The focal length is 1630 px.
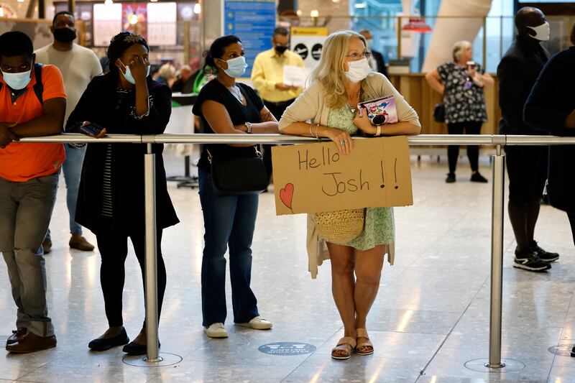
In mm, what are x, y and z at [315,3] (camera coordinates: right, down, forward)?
(486, -3294, 28573)

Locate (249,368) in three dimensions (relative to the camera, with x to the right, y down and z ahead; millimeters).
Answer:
(-178, 824, 7553)

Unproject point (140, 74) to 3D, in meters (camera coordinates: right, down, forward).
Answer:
(-0.70, -0.56, 7.72)

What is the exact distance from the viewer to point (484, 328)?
28.5 ft

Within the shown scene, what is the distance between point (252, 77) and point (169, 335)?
32.4ft

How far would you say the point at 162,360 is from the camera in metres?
7.83

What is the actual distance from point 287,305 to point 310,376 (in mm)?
2401

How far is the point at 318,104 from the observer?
25.5 ft

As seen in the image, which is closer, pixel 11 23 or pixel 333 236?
pixel 333 236

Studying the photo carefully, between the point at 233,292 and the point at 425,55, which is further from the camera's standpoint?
the point at 425,55

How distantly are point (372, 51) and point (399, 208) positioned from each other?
7628mm

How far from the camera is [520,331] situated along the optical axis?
339 inches

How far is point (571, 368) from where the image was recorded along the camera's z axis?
294 inches

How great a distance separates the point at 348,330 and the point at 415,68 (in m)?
17.9

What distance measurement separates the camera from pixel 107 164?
8.01 metres

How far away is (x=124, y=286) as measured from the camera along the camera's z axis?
34.9 feet

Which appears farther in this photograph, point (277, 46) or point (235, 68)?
point (277, 46)

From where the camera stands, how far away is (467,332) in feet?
28.2

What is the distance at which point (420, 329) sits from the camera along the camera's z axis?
874 centimetres

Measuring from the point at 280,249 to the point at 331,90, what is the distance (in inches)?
208

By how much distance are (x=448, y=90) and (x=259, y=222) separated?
5.67 meters

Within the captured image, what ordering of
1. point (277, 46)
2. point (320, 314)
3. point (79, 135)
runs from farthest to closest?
1. point (277, 46)
2. point (320, 314)
3. point (79, 135)

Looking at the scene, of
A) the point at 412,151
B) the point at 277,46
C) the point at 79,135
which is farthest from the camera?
the point at 412,151
